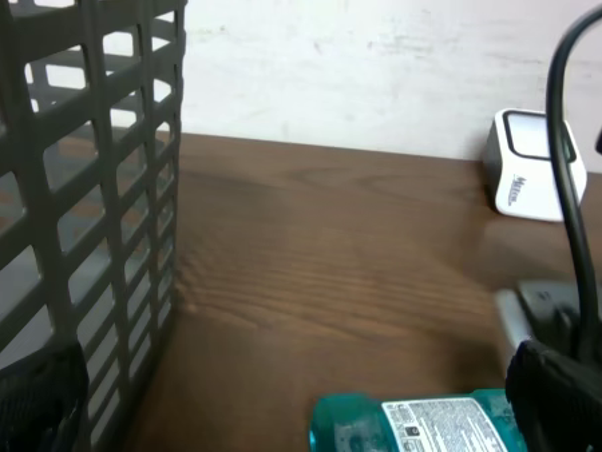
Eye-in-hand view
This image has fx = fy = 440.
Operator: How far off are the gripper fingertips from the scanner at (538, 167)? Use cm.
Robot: I'd put it at 43.8 centimeters.
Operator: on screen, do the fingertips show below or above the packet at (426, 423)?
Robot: The fingertips appear above the packet at (426, 423) in the photo.
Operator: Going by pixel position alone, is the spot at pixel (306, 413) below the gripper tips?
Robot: Yes.
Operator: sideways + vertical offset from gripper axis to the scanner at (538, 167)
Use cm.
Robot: Move 25.1 centimeters to the right and 8.2 centimeters down.
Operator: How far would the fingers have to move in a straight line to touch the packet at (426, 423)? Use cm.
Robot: approx 16.4 centimeters
